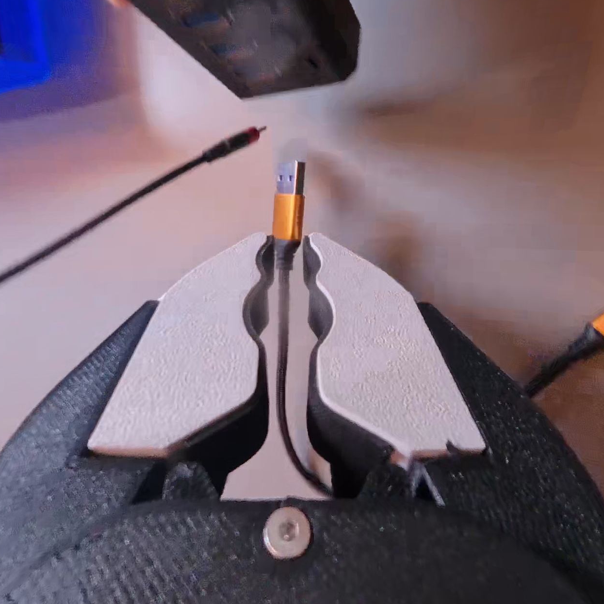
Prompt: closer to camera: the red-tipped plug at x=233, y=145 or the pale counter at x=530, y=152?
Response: pale counter

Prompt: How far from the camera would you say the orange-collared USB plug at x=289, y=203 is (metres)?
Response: 0.132

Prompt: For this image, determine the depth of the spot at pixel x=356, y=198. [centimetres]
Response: 17.3

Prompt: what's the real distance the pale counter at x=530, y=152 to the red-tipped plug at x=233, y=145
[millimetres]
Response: 128

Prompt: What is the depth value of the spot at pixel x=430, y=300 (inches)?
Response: 6.8

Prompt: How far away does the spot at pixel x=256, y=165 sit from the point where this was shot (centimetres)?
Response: 18.1

